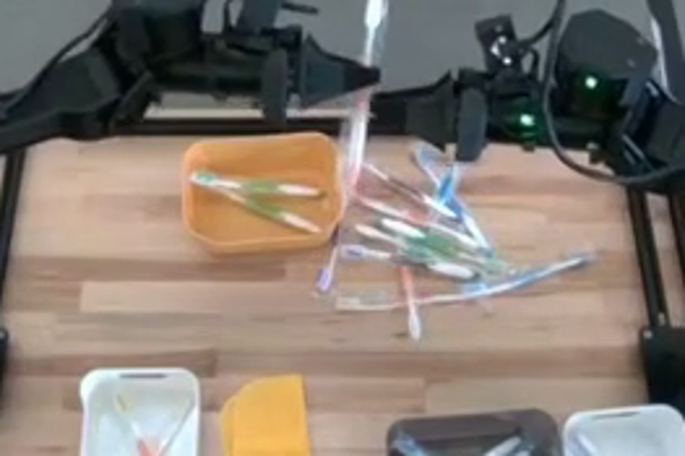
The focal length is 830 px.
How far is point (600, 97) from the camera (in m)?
0.665
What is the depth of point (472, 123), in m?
0.662
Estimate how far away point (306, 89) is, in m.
0.742
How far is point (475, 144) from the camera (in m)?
0.666
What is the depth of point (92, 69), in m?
0.725
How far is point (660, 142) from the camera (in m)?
0.689
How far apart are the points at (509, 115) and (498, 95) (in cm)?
2.0
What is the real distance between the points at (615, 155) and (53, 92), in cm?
47.8
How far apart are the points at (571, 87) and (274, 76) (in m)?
0.240
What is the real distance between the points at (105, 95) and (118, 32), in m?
0.058
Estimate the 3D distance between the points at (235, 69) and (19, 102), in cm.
18.7
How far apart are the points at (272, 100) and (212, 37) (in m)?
0.108
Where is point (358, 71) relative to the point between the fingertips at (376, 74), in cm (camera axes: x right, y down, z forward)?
-1.7, 0.0, -1.1
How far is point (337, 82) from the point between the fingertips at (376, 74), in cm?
3.8
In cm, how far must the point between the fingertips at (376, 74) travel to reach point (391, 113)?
4.5
